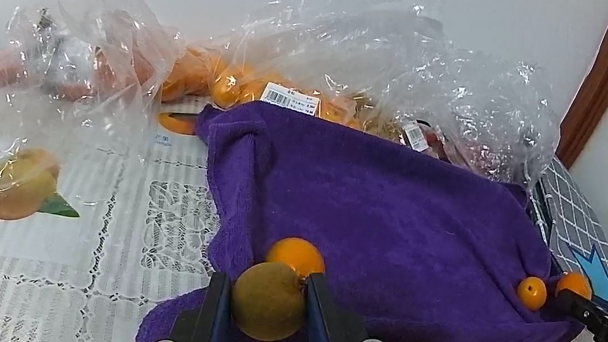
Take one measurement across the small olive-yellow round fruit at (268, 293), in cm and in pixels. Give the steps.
Real size: about 2.8 cm
Edge pixels: (268, 262), (268, 341)
Size in the image = 341 - 262 = 79 px
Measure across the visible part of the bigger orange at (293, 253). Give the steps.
Real size: about 3.0 cm
Edge pixels: (273, 244), (324, 268)
Size in the image = sqrt((324 - 273)^2 + (268 - 244)^2) = 56 px
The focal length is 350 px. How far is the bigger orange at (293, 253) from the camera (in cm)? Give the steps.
Depth = focal length * real size / size in the image = 350 * 3.0 / 56 = 18.8 cm
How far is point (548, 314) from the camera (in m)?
0.235
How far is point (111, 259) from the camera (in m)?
0.173
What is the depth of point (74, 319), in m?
0.139
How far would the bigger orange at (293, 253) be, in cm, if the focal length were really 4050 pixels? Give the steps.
Depth = focal length * real size / size in the image = 4050 * 3.0 / 56 = 217.0 cm
